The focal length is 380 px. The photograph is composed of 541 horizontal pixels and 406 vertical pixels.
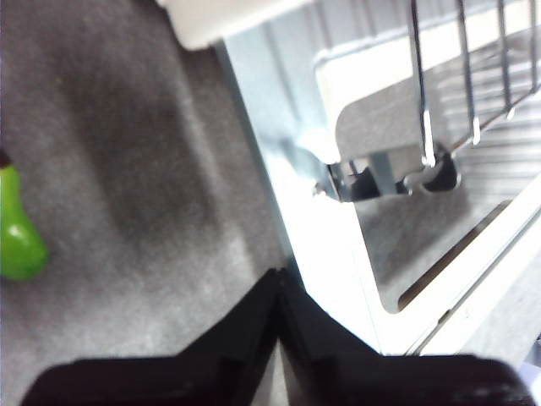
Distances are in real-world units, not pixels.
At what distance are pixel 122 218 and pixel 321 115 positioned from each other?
0.07m

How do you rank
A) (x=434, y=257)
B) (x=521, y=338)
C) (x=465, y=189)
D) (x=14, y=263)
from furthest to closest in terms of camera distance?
(x=521, y=338) → (x=465, y=189) → (x=434, y=257) → (x=14, y=263)

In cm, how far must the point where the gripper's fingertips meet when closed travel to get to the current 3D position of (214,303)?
4.3

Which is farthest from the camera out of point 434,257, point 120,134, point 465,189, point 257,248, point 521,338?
point 521,338

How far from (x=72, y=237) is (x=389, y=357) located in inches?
4.12

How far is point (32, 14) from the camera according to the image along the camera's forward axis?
110mm

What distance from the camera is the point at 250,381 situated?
7.9 cm

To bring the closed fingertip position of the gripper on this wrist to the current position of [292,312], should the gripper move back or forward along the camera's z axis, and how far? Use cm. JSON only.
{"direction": "back", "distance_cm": 2.6}

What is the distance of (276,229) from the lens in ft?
0.40

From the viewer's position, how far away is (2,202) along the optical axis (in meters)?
0.10

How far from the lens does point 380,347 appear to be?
5.89 inches

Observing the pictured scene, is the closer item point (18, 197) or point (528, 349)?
point (18, 197)

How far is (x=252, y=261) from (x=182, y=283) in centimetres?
3.2

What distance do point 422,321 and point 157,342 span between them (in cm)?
11.0

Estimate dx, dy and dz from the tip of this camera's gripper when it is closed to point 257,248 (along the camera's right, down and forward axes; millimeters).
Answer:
(-9, -10, 43)

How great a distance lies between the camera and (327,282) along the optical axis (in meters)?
0.13

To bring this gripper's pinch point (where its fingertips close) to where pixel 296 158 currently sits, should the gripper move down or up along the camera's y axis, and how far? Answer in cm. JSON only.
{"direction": "up", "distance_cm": 4.4}

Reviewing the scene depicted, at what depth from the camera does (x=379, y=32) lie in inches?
6.43

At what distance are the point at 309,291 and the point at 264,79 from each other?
6.8 cm

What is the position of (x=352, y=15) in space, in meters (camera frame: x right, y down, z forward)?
(0.029, -0.071, 0.146)

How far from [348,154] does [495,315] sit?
9.00 inches

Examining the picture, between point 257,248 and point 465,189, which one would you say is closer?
point 257,248

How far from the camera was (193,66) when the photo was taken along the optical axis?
0.463ft

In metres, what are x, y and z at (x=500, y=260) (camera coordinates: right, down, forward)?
(0.121, 0.031, 0.209)

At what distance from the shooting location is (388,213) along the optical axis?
0.22 m

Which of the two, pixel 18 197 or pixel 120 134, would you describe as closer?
pixel 18 197

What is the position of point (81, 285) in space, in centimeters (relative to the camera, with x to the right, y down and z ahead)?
(-6.3, 2.7, 12.5)
